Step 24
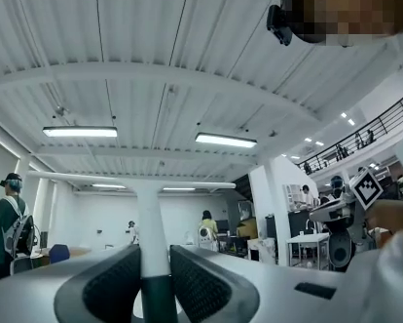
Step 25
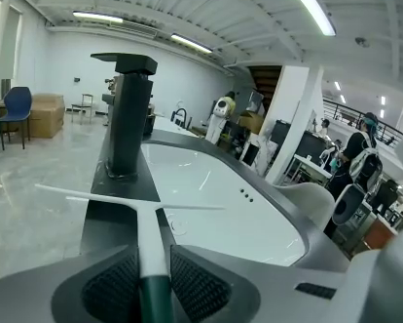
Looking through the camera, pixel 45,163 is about 122 cm away.
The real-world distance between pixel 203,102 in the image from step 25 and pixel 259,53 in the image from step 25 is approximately 296 cm.
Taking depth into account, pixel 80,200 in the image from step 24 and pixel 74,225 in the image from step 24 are 112 cm apart.
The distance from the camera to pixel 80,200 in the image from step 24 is 458 cm.
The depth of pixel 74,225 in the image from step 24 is 409 cm.
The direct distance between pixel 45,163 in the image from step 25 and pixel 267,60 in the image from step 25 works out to 564 cm.
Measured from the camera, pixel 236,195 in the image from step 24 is 657 cm away.
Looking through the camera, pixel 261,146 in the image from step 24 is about 427 cm away.
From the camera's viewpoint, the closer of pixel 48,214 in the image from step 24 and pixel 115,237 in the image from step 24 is pixel 48,214 in the image from step 24.
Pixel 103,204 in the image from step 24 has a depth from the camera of 498 cm.
